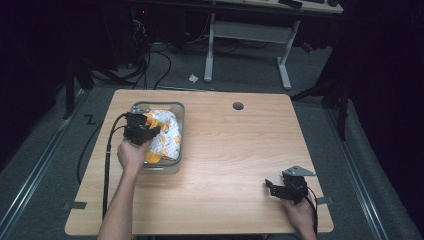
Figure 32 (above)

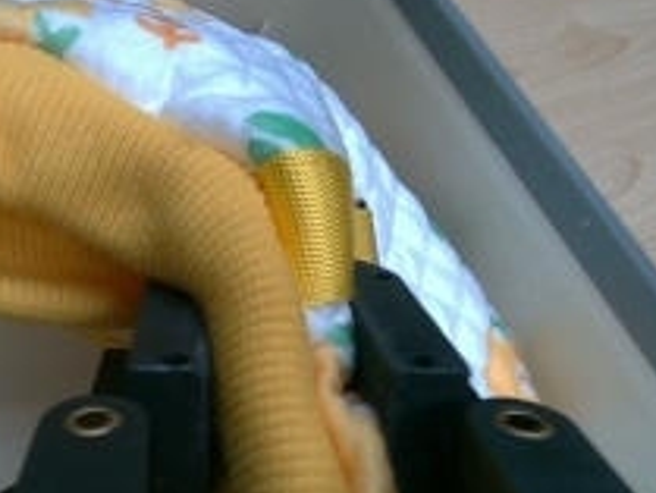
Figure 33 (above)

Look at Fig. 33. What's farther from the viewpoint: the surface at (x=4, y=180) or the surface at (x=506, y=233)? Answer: Of the surface at (x=4, y=180) and the surface at (x=506, y=233), the one with the larger depth is the surface at (x=506, y=233).
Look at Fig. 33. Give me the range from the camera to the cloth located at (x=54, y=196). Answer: The distance between the camera and the cloth located at (x=54, y=196) comes out to 0.082 m.
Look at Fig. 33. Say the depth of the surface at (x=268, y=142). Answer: The distance from the camera to the surface at (x=268, y=142) is 0.087 m.
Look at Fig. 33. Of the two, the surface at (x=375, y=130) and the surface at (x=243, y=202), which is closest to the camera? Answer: In the comparison between the surface at (x=375, y=130) and the surface at (x=243, y=202), the closer to the camera is the surface at (x=243, y=202).
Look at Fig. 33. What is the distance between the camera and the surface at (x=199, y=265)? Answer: Relative to the camera, the surface at (x=199, y=265) sits at a depth of 0.083 m.
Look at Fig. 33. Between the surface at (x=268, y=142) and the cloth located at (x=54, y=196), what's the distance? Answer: The segment joining the surface at (x=268, y=142) and the cloth located at (x=54, y=196) has a length of 0.028 m.
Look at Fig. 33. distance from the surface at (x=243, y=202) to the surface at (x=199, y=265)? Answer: The direct distance between the surface at (x=243, y=202) and the surface at (x=199, y=265) works out to 0.009 m.
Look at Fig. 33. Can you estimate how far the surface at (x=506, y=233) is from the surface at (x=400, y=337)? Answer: The distance separating the surface at (x=400, y=337) and the surface at (x=506, y=233) is roughly 0.100 m.
